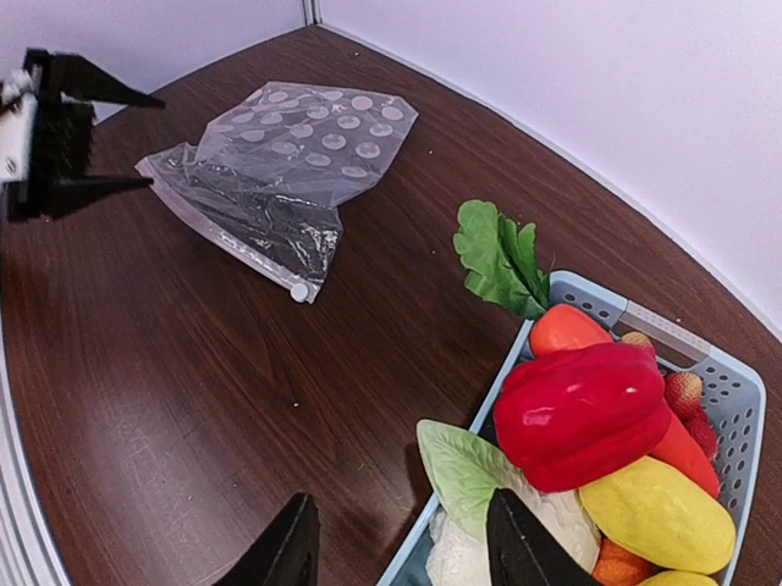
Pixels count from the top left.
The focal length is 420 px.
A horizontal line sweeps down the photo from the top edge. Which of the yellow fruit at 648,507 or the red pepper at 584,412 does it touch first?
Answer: The red pepper
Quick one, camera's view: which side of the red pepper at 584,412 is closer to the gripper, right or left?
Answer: Left
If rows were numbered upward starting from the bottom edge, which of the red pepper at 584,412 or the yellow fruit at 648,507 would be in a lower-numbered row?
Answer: The yellow fruit
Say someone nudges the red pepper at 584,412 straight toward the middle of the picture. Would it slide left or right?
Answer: Left
